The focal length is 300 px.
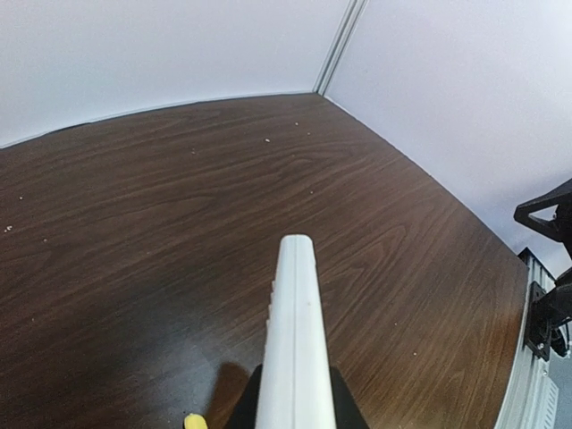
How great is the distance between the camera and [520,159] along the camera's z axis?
526mm

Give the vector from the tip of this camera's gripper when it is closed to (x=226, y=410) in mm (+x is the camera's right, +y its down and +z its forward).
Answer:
(-55, 98, 113)

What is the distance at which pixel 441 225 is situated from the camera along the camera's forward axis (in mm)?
509

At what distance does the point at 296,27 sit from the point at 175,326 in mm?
656

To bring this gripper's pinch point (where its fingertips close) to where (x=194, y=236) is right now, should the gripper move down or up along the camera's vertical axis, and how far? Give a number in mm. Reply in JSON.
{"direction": "up", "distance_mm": 39}

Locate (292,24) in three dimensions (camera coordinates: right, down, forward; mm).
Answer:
(-2, -450, 581)

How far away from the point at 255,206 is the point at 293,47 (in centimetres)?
47.4

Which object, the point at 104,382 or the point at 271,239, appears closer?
the point at 104,382

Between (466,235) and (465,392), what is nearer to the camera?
(465,392)

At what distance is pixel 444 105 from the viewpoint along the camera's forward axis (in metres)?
0.61

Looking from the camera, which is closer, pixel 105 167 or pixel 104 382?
pixel 104 382

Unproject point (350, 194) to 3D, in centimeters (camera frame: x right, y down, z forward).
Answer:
(9.1, -4.6, 47.2)

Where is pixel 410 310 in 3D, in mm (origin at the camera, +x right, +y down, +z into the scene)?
(145, 108, 345)

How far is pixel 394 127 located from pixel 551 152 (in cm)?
39.8

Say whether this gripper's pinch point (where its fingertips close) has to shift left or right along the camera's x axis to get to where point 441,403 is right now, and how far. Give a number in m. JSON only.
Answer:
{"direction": "right", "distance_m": 0.160}

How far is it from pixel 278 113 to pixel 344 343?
47.5 centimetres

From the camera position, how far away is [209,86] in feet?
1.80

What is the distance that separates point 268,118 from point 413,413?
540 millimetres

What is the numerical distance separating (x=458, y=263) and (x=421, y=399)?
0.26 m

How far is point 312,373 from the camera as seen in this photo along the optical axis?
0.215ft

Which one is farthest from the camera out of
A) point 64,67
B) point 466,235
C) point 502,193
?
point 502,193

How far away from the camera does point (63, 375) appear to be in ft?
0.56

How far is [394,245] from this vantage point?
0.42 meters

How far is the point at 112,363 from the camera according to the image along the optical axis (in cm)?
19.8

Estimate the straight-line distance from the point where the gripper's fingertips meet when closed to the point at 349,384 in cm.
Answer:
19.7

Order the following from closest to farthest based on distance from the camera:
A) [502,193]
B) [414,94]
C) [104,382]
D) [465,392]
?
[104,382] < [465,392] < [502,193] < [414,94]

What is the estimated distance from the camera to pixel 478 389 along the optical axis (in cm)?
28.5
